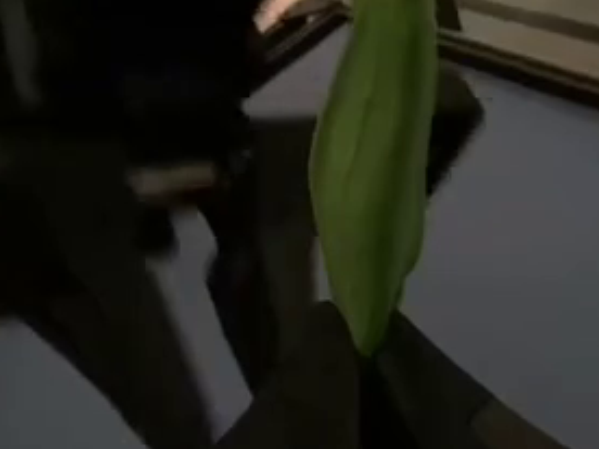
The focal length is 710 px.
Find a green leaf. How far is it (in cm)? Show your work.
Position in the image: (372, 124)
Edge pixels: (333, 85), (437, 94)
Size in pixels = √((437 − 333)² + (94 − 85)²) = 104 px
Physical size ≈ 1.4 cm
Depth = focal length × physical size / size in pixels = 710 × 1.4 / 104 = 9.6 cm
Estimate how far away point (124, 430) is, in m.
0.54
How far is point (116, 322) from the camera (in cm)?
14.7
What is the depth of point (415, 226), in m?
0.10
